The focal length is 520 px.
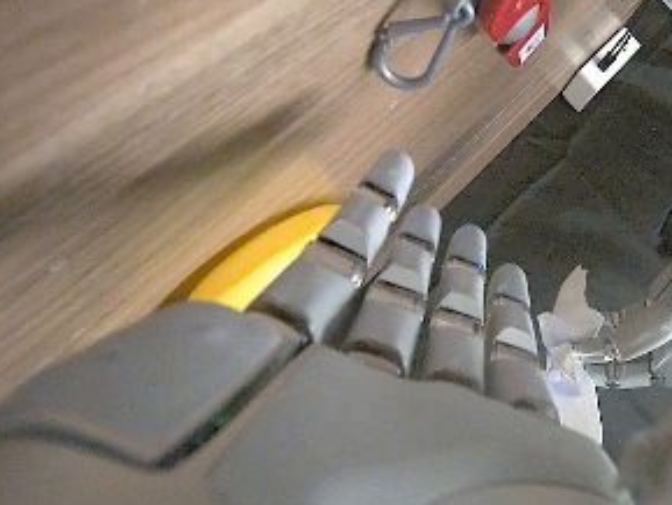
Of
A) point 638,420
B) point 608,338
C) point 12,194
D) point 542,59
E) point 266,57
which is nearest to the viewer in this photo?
point 12,194

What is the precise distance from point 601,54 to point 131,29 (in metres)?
0.86

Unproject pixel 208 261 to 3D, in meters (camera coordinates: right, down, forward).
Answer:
(-0.049, 0.004, 0.247)

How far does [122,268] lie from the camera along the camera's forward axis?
0.651ft

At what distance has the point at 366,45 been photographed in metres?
0.20

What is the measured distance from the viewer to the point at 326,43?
0.17m

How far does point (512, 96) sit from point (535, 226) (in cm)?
32.9

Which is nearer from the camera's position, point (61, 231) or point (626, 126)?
point (61, 231)

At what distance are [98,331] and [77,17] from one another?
0.14 m

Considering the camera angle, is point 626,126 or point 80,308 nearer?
point 80,308

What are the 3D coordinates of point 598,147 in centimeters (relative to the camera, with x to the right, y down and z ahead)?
(45.3, -17.2, 81.7)

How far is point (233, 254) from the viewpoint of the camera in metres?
0.25

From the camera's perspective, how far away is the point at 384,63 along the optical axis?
199mm

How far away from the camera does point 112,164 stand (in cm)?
15.1

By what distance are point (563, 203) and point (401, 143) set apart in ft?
1.87

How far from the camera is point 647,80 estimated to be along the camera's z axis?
85.1 cm

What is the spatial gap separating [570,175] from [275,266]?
70.5 cm

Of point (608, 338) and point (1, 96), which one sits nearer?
point (1, 96)

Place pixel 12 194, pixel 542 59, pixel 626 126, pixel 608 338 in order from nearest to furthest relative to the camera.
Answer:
pixel 12 194 → pixel 608 338 → pixel 542 59 → pixel 626 126

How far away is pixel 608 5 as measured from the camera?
541 mm

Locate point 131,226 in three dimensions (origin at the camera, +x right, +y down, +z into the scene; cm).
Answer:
(-5.6, -0.7, 18.1)

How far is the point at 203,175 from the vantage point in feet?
0.62

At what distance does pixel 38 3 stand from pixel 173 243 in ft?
0.36
